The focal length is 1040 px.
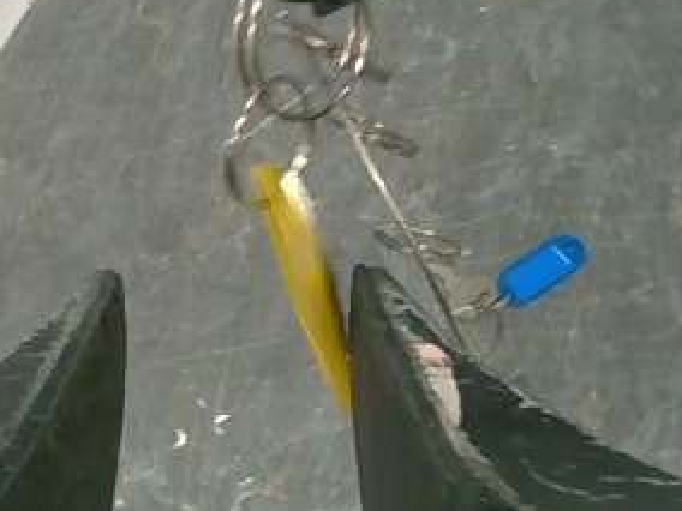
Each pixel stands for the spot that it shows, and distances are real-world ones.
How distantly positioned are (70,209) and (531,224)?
0.326 metres

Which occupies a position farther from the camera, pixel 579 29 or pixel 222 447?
pixel 579 29

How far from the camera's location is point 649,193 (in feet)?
1.796

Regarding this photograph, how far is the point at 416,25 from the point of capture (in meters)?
0.688

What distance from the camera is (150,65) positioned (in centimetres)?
77.6

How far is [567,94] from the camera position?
0.604m

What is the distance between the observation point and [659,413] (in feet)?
1.574

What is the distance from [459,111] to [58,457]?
554 mm

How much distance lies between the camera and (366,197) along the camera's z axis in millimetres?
618

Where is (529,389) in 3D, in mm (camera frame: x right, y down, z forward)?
(88, 63, 510)

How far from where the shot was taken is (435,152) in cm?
61.8

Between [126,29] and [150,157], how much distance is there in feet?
0.526

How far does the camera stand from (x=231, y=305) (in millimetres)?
608

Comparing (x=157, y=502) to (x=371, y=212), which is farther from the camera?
(x=371, y=212)

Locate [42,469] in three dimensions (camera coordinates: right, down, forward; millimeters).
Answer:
(-25, 18, 86)

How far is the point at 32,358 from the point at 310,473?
0.426 metres

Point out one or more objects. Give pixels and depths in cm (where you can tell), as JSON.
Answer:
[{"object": "blue key", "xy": [539, 269], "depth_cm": 54.0}, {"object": "yellow key", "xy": [298, 267]}]

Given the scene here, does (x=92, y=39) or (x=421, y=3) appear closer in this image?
(x=421, y=3)
